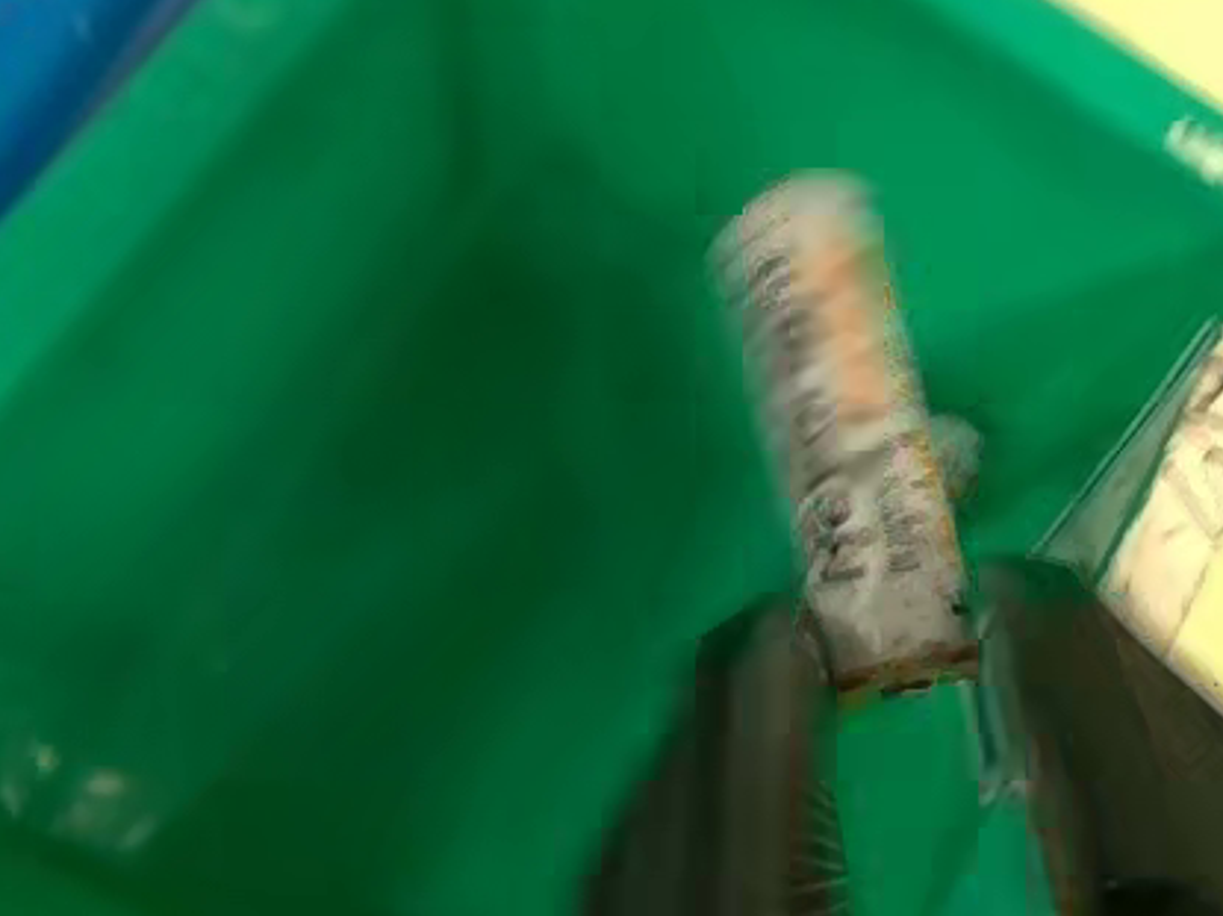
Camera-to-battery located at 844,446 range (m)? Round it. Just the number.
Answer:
0.10
